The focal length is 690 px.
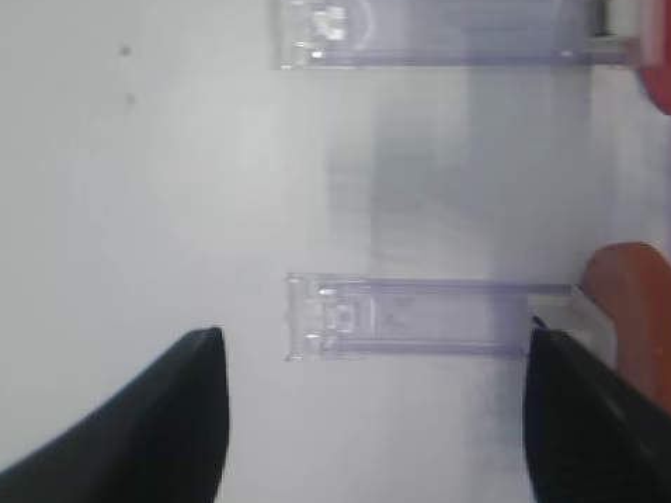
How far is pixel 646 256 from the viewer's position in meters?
0.238

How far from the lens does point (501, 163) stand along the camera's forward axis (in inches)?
11.50

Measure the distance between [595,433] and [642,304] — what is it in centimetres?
15.2

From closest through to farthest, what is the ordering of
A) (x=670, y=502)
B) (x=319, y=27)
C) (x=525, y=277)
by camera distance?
(x=670, y=502)
(x=319, y=27)
(x=525, y=277)

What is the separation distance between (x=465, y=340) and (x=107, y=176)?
175 millimetres

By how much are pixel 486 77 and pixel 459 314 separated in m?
0.105

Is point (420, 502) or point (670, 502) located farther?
point (420, 502)

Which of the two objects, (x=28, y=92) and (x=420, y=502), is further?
(x=420, y=502)

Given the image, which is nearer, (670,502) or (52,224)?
(670,502)

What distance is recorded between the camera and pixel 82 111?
0.299m

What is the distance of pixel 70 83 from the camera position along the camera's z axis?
0.971 feet

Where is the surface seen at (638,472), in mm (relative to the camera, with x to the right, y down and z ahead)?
(33, 24, 76)

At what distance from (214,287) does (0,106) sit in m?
0.119

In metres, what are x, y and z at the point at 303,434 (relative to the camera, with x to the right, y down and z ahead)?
(-0.014, 0.085, 0.330)

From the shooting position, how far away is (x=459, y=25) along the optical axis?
0.278m

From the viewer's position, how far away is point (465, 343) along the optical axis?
313 mm

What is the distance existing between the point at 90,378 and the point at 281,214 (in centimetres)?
11.9

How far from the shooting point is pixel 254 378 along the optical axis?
1.066ft

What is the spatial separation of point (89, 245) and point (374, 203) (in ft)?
0.420

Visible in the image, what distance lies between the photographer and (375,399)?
12.74 inches

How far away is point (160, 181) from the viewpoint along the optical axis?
0.304 m

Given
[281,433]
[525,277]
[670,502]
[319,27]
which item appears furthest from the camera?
[281,433]

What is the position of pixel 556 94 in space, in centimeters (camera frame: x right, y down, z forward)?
(9.4, -6.6, 28.3)
